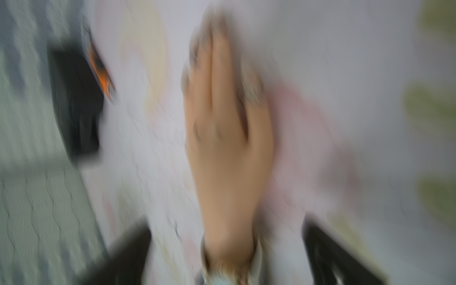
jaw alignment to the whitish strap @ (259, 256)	0.03 meters right / 0.05 meters down.
